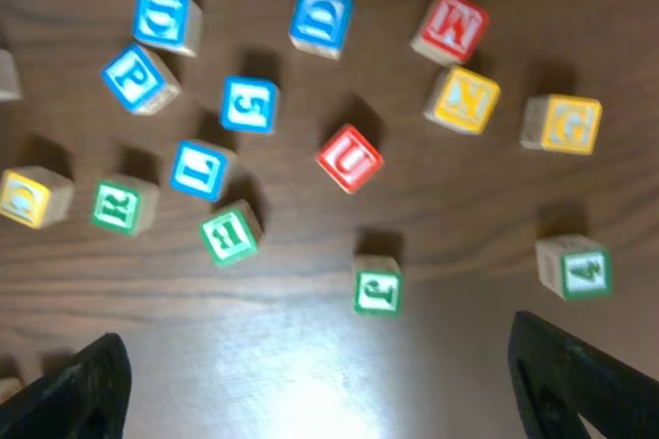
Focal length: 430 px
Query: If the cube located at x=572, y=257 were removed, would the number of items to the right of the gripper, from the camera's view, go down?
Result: Yes
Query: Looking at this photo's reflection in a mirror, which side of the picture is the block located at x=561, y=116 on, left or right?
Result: Left
